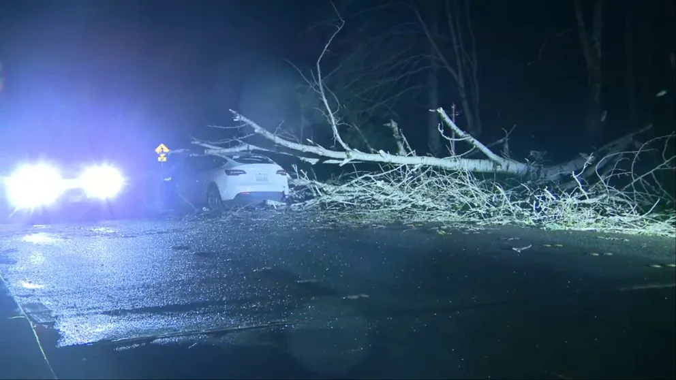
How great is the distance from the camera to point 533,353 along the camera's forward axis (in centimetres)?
475

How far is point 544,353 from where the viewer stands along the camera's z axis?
15.5 ft

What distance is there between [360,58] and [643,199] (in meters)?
9.31

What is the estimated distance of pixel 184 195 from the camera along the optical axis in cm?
1572

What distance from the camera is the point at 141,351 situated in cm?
482

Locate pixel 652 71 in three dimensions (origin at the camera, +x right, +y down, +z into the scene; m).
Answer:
(8.19, -3.10, 16.58)

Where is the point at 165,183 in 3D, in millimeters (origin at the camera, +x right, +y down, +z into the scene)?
(-4604, -173, 17031)

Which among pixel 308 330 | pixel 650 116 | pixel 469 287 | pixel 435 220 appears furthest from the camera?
pixel 650 116

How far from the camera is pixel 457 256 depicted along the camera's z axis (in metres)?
8.23

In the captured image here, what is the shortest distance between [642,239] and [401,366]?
598 centimetres

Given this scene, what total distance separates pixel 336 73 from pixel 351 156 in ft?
20.7

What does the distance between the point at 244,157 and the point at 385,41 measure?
6.60 meters

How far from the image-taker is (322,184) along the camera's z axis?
12773mm

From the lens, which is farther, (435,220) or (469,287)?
(435,220)

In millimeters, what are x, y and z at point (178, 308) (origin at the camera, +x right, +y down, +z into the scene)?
(-1492, 1115, 5969)

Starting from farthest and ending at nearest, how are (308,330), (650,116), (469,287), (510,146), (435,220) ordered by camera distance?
(510,146) > (650,116) > (435,220) > (469,287) > (308,330)

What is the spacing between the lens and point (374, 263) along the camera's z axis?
26.0 feet

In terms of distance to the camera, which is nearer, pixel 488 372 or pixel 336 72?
pixel 488 372

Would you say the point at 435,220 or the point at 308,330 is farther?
the point at 435,220

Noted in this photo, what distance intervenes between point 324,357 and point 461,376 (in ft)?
3.32

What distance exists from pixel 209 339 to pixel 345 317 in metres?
1.24

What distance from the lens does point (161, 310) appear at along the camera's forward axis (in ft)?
19.3

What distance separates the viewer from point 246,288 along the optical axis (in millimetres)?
6750
